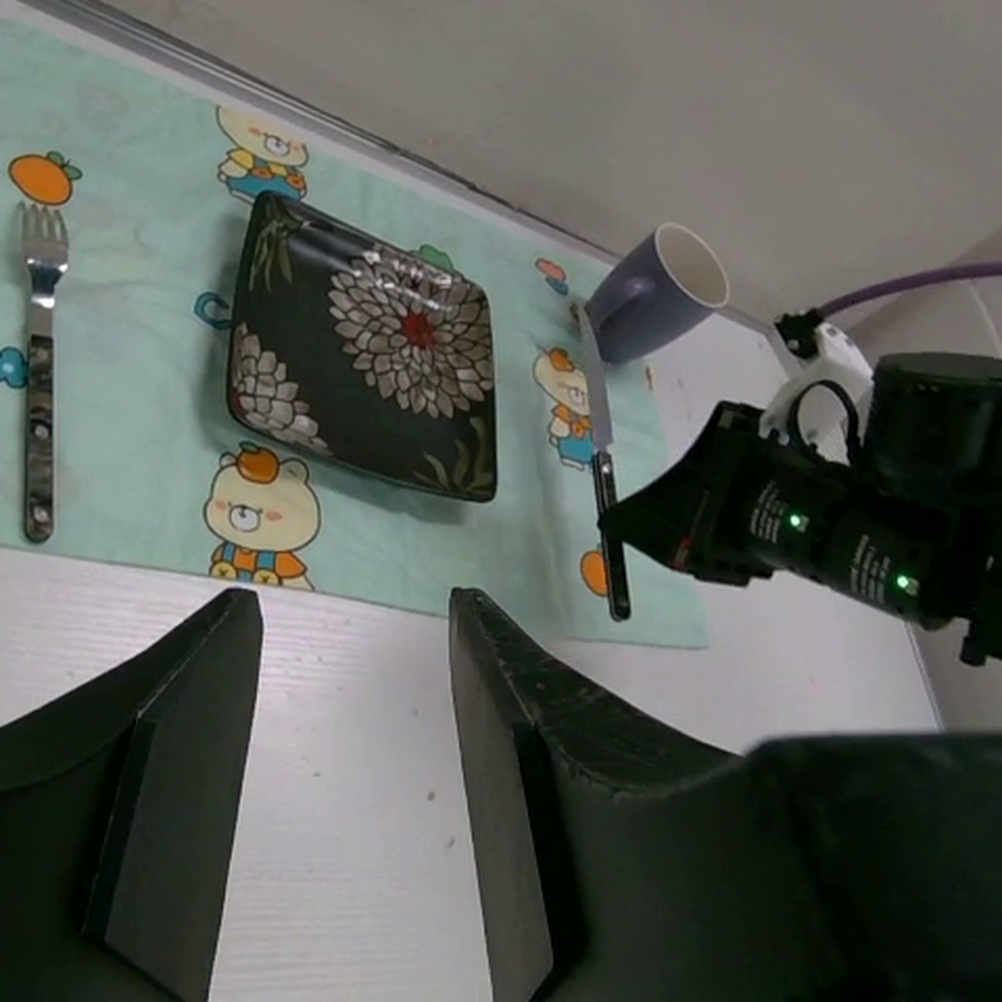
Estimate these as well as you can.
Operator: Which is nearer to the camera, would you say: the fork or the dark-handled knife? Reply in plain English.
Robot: It looks like the fork is nearer.
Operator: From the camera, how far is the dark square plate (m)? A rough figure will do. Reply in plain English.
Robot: About 0.55m.
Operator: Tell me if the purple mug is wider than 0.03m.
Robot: yes
